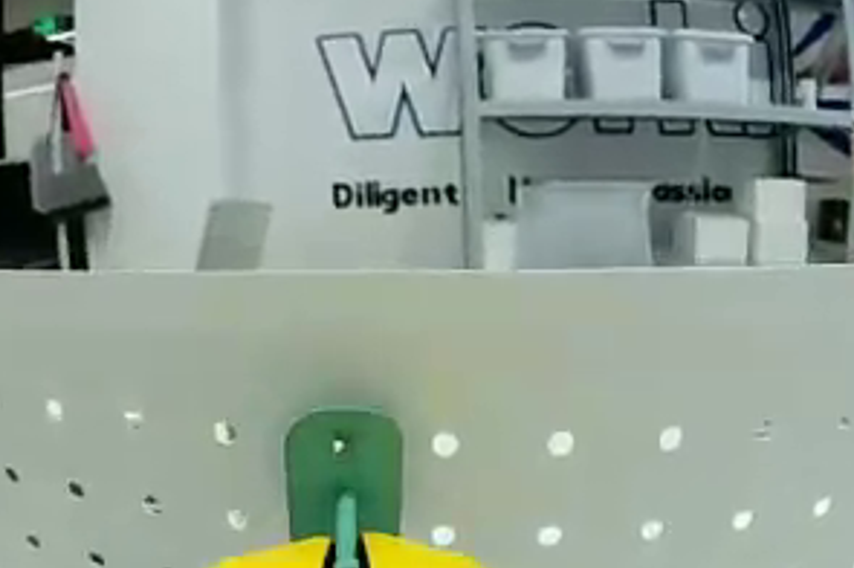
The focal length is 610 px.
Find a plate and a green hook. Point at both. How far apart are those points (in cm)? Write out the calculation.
Plate: pixel (742, 494), depth ≈ 11.9 cm
Green hook: pixel (343, 470), depth ≈ 12.5 cm
Gap in the image plane ≈ 9.9 cm
Depth gap = 12.5 − 11.9 = 0.6 cm
Distance = √(gap in the image plane² + depth gap²) = √(9.9² + 0.6²) = 9.9 cm
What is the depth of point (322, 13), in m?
2.486
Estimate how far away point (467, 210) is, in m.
2.021
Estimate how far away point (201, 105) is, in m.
2.364
